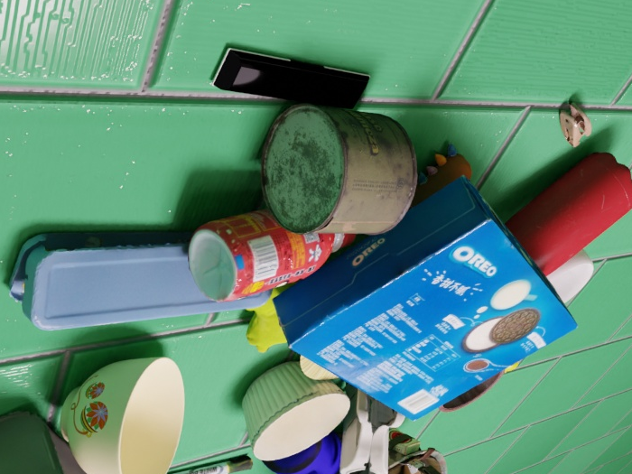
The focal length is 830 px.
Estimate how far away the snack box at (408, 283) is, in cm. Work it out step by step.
Edge pixels: (300, 355), (506, 225)
True span ≈ 22.0 cm
Span in the image = √((506 − 300)² + (355 − 225)²) = 244 px
Depth = focal length × true span / span in the image = 830 × 22.0 / 244 = 74.8 cm
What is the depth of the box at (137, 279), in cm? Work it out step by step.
Edge pixels: (19, 302), (265, 292)
True span ≈ 18.7 cm
Span in the image = √((265 − 19)² + (302 − 292)²) = 246 px
Depth = focal length × true span / span in the image = 830 × 18.7 / 246 = 63.1 cm
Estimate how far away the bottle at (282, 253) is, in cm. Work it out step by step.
Edge pixels: (194, 280), (354, 235)
True span ≈ 12.8 cm
Span in the image = √((354 − 194)² + (280 − 235)²) = 166 px
Depth = focal length × true span / span in the image = 830 × 12.8 / 166 = 64.0 cm
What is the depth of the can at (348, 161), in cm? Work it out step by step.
Edge pixels: (260, 169), (417, 169)
True span ≈ 11.3 cm
Span in the image = 417 − 260 = 157 px
Depth = focal length × true span / span in the image = 830 × 11.3 / 157 = 59.7 cm
